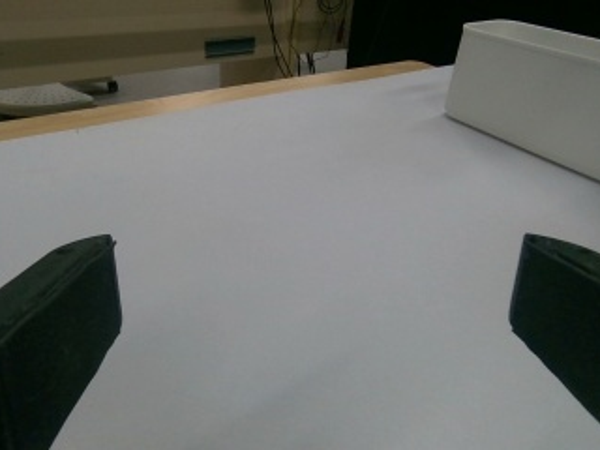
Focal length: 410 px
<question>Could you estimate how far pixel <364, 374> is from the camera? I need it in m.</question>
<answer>about 0.195 metres</answer>
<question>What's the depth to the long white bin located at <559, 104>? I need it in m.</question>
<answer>about 0.377 metres</answer>
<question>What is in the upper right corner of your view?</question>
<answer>A long white bin</answer>
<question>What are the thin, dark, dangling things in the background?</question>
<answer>They look like cables hanging down behind the table.</answer>
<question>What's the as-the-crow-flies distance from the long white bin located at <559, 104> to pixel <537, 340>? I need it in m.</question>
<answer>about 0.370 metres</answer>
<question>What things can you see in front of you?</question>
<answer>A white-topped table, a white bin, some cables, your gripper fingers</answer>
